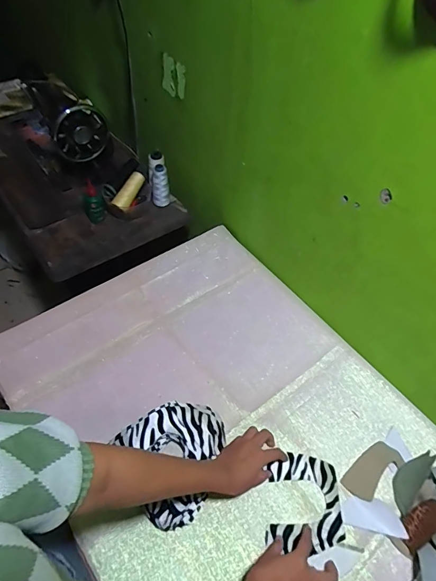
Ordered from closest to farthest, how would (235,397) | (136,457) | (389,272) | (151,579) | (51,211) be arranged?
(136,457) → (151,579) → (389,272) → (235,397) → (51,211)

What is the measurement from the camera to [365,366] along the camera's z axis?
0.79m

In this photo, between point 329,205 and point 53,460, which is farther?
point 329,205

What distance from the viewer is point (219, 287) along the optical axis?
902 millimetres

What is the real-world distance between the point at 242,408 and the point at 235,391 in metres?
0.04

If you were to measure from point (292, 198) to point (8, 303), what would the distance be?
1.49 metres

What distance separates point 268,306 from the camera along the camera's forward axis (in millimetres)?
873

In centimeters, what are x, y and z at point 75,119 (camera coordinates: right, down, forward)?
(-33.9, -40.7, 92.2)

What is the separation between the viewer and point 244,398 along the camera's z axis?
730 mm

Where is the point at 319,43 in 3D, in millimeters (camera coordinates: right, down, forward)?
(153, -372, 581)

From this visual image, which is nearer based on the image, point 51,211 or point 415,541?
point 415,541

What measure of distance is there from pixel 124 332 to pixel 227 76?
22.63 inches

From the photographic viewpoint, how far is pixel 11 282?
1840mm

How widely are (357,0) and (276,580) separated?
745 mm

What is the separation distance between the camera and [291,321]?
0.85 meters

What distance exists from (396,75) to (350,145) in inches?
4.99

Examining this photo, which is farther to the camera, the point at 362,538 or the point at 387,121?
the point at 362,538

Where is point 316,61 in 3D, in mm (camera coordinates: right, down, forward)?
(153, -357, 601)

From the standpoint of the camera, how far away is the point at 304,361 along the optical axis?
2.593 ft

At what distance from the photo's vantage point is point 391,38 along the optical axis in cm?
48.0

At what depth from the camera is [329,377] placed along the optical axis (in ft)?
2.52

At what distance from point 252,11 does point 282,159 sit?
0.25m

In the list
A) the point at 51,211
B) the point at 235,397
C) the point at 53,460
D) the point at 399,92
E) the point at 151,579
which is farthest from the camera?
the point at 51,211
